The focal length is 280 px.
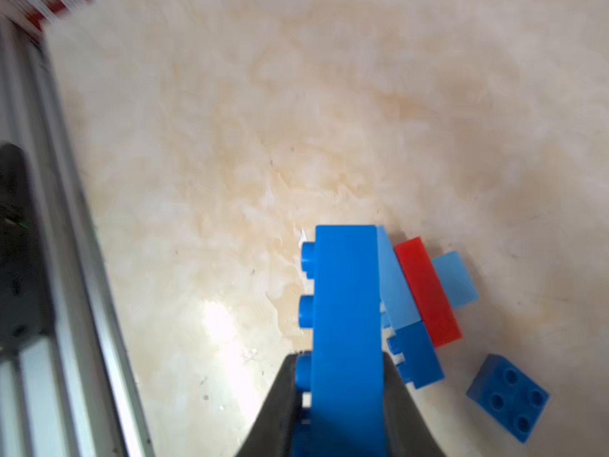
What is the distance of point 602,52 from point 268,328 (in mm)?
389

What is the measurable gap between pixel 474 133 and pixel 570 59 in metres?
0.12

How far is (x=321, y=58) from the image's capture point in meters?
0.30

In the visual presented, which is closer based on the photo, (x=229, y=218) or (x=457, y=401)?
(x=457, y=401)

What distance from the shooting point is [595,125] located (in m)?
0.22

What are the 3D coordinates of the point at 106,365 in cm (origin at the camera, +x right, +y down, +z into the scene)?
(-15.2, 9.9, 24.1)

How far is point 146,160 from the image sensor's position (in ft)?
0.98

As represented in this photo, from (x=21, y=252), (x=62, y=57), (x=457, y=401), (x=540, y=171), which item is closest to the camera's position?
(x=457, y=401)

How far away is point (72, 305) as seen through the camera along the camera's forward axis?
25.9 cm

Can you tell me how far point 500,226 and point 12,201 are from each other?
1.430ft

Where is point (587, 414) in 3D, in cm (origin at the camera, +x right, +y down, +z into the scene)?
(18.2, 11.1, 16.5)

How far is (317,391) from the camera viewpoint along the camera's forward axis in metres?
0.08

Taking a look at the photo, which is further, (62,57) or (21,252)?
(62,57)

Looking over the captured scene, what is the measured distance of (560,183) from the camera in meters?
0.21

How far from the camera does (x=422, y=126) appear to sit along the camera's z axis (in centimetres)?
25.0

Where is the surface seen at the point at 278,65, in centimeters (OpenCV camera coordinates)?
(-2.7, -16.7, 30.6)

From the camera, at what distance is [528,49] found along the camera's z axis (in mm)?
252

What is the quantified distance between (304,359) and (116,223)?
0.27 m

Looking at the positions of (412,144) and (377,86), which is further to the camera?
(377,86)

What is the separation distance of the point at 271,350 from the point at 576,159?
289 millimetres

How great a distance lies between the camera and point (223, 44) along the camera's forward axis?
1.087ft

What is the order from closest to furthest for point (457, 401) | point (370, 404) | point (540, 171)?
point (370, 404), point (457, 401), point (540, 171)

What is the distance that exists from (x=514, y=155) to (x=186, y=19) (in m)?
0.40
